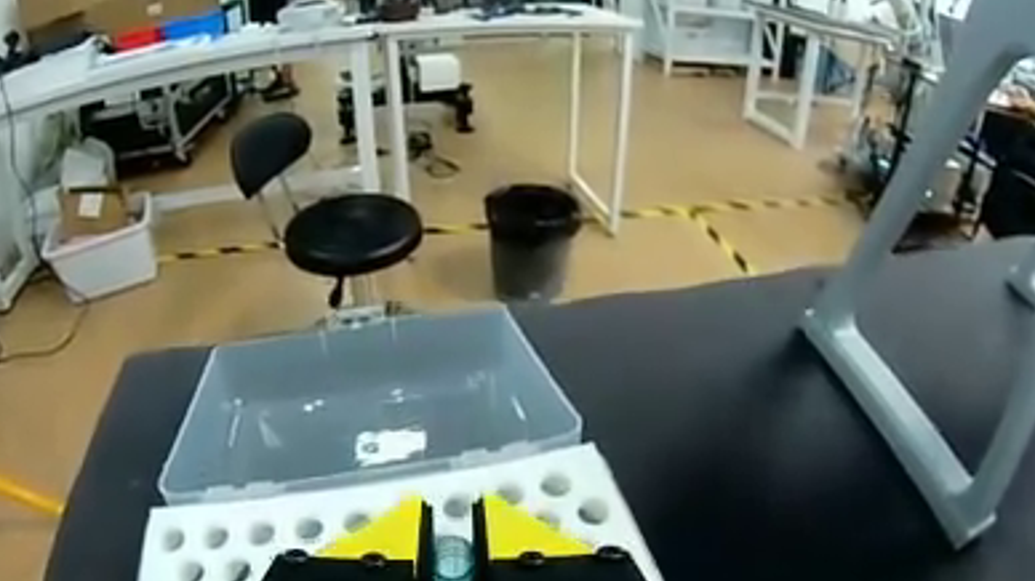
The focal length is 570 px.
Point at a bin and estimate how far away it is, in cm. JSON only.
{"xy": [542, 267], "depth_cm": 151.8}
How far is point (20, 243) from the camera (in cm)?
185.7
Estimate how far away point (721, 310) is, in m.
0.31
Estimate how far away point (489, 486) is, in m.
0.14
